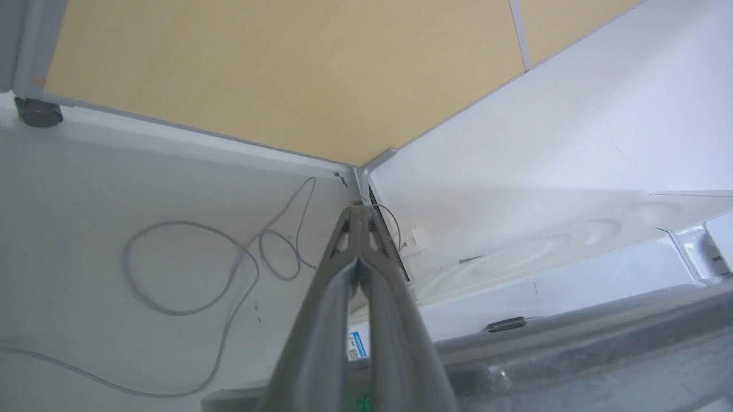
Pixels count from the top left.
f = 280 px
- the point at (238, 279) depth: 65 cm
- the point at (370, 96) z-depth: 71 cm
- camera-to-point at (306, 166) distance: 102 cm
